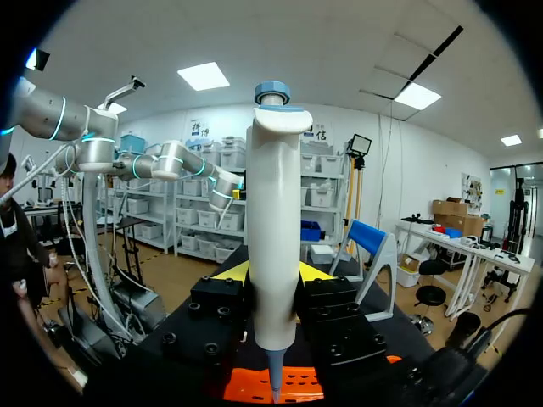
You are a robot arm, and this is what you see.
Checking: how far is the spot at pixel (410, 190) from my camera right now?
99.2 in
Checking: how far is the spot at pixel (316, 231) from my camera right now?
83.3 in
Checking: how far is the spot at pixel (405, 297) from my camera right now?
57.5 in
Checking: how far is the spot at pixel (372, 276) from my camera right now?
14.6 in
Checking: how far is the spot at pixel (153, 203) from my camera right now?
115.8 in
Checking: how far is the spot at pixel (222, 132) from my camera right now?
111.3 in
